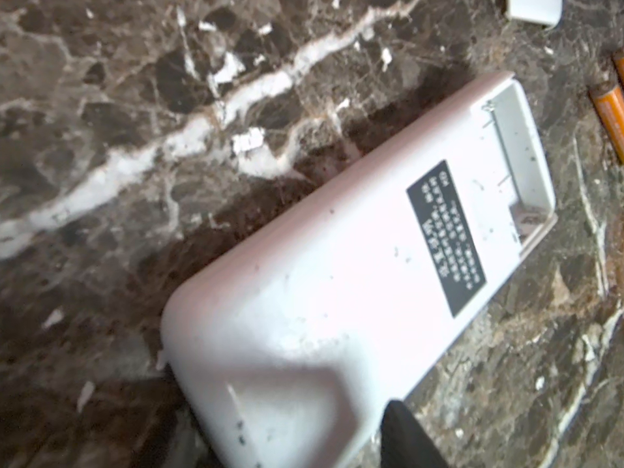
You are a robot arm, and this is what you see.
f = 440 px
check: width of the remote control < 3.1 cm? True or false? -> false
